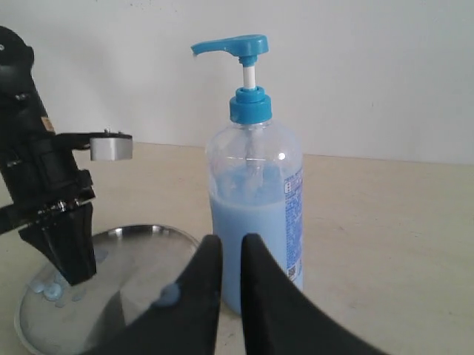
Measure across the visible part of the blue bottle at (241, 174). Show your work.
Physical span ≈ 7.9 cm
Edges: (208, 178), (301, 167)
Apparent span = √((301 − 208)² + (178 − 167)²) = 94 px
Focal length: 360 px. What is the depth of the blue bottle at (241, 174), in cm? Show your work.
Depth = focal length × physical span ÷ apparent span = 360 × 7.9 ÷ 94 = 30.3 cm
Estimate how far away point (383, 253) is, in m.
0.43
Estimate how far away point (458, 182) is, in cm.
56.2
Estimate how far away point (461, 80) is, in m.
0.54
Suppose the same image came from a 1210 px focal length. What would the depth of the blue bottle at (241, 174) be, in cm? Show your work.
Depth = focal length × physical span ÷ apparent span = 1210 × 7.9 ÷ 94 = 101.7 cm
